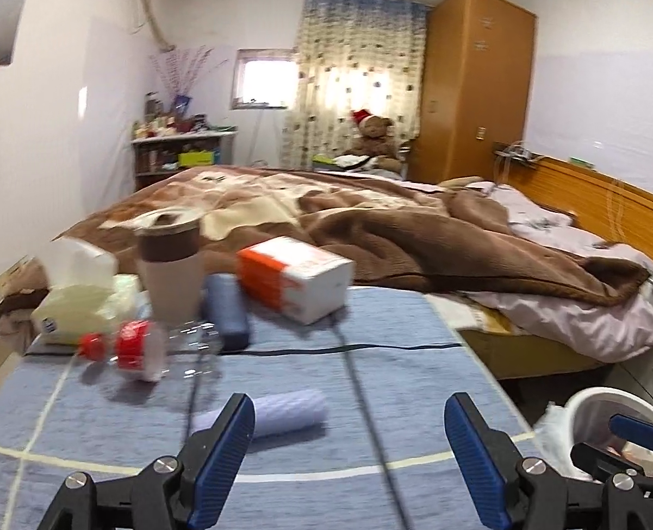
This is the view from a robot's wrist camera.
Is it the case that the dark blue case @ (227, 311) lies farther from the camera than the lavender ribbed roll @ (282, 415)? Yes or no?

Yes.

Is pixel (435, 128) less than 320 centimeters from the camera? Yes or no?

Yes.

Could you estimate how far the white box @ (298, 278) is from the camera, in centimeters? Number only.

38.5

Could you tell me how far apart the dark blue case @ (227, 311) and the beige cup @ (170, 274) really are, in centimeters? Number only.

8.2

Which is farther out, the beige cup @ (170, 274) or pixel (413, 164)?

pixel (413, 164)

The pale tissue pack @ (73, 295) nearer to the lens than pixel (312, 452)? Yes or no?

No.

